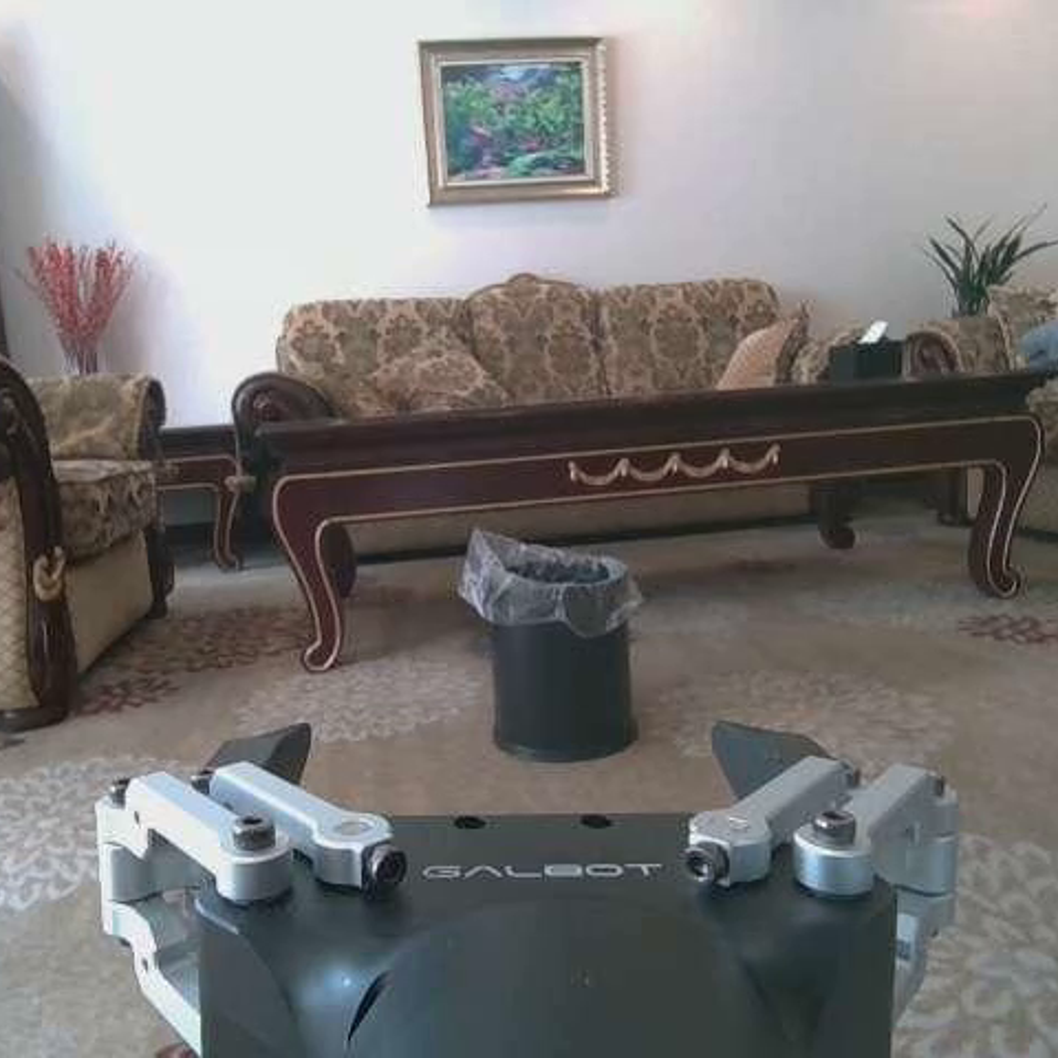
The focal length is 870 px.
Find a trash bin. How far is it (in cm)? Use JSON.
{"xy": [556, 607], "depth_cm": 124.1}
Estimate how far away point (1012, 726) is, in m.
1.275
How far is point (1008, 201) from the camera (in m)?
3.939
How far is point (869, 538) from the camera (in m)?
2.789
